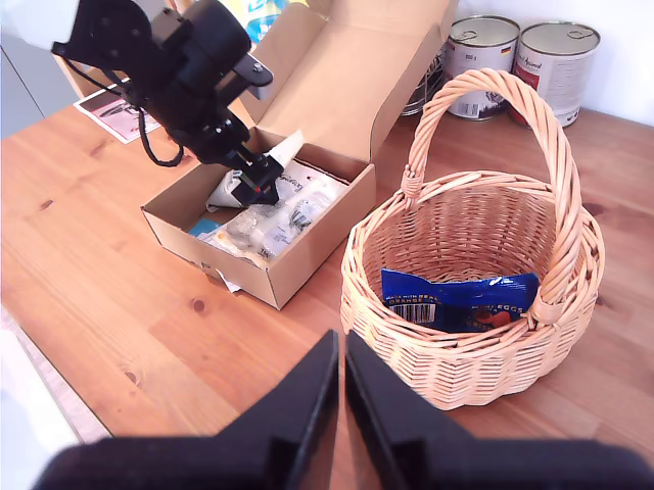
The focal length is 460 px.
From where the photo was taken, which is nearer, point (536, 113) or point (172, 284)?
point (536, 113)

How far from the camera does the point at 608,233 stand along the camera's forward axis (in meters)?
0.535

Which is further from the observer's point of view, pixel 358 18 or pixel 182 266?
pixel 358 18

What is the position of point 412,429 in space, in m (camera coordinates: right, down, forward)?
(0.014, 0.031, 0.080)

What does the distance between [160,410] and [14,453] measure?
133mm

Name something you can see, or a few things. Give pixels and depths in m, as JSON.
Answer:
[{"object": "dark blue crinkly bag", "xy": [460, 298], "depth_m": 0.331}]

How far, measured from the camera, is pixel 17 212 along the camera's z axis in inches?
26.52

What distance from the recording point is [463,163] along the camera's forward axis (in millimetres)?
646

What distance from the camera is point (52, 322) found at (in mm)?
526

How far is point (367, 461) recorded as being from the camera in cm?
9.4

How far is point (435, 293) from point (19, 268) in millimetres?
537

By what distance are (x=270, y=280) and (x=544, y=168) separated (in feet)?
1.325

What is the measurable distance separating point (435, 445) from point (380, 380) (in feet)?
0.142

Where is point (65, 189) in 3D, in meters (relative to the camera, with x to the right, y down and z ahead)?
(-0.403, -0.088, 0.700)

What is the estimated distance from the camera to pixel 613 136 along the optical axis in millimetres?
658

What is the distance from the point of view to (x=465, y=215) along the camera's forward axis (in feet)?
1.535

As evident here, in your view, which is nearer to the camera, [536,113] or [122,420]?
[536,113]

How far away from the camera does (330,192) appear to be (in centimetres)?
57.0
